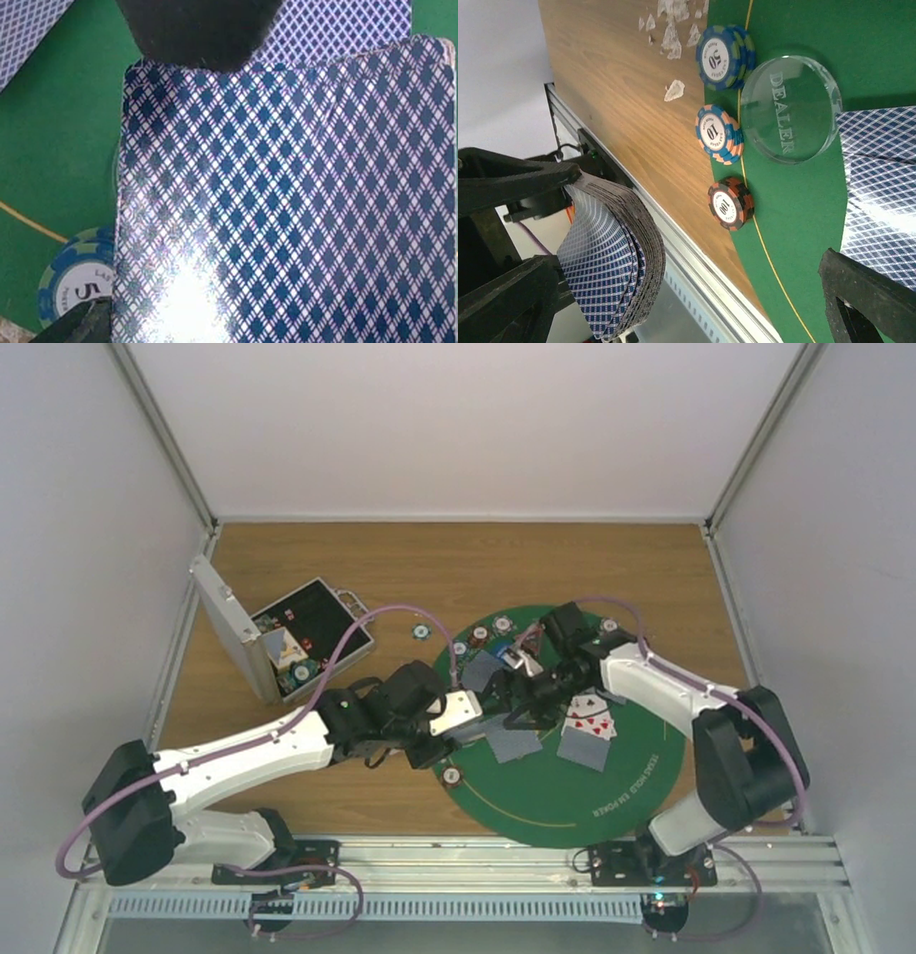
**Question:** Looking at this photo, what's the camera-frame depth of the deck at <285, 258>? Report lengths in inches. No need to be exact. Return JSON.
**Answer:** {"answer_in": 4}

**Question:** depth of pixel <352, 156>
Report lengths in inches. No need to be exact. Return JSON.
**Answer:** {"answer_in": 3}

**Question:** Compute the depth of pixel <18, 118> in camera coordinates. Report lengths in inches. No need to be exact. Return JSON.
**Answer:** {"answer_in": 9}

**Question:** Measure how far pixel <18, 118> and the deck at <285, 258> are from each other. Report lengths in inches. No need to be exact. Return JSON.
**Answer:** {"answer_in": 7}

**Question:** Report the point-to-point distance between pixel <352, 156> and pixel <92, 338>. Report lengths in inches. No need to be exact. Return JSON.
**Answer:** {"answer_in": 2}

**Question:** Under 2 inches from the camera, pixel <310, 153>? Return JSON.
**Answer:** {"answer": false}

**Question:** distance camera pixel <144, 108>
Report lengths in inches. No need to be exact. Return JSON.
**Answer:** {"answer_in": 4}

